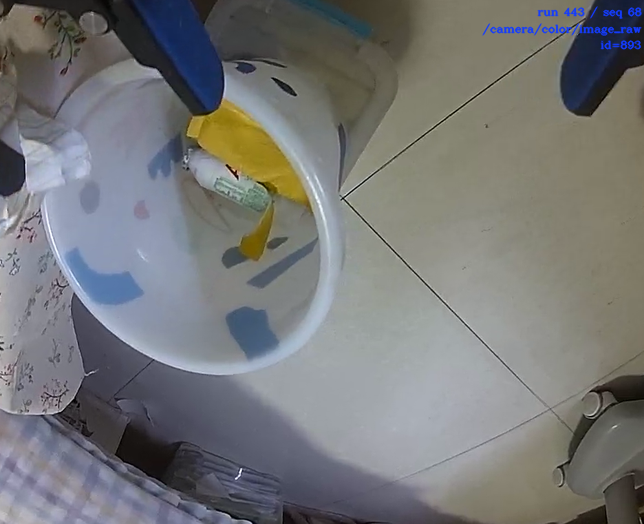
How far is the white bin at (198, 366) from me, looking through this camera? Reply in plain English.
Its depth is about 25.6 cm.
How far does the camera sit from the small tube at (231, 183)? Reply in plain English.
The camera is 34.4 cm from the small tube at (231, 183).
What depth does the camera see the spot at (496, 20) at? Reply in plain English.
Roughly 37.8 cm from the viewpoint.
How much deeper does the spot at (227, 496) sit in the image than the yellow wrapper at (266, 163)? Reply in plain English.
My estimate is 51.4 cm.
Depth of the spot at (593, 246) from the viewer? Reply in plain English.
Depth: 51.0 cm.
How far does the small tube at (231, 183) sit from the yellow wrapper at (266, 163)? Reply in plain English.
Looks like 4.8 cm.
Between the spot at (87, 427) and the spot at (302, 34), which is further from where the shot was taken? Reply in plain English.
The spot at (87, 427).
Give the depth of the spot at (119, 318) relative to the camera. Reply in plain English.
It's about 25.7 cm away.
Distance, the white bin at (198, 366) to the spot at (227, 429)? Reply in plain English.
I'd say 65.3 cm.
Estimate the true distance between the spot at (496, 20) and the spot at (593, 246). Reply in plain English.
34.3 cm
